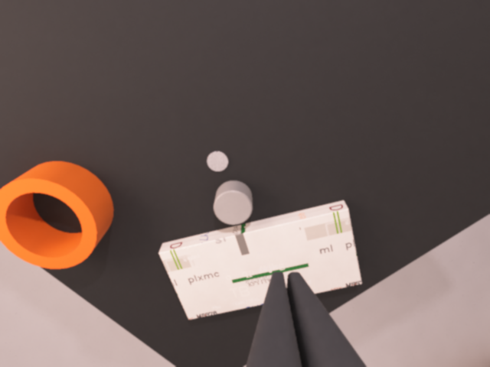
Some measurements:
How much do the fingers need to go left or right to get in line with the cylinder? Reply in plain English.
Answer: 18 mm to the left, more or less.
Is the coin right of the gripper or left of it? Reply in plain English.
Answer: Confirmed: left.
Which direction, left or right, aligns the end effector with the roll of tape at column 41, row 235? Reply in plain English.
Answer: That's left.
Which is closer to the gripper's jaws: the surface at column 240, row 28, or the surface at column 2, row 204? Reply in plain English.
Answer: Closest is the surface at column 240, row 28.
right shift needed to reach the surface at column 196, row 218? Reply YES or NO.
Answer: NO
